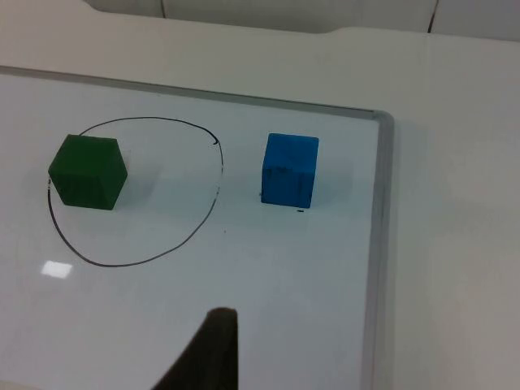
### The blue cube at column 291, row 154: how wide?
4.8 centimeters

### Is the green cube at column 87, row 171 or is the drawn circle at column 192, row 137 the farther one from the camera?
the drawn circle

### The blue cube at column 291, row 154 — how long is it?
6.7 centimeters

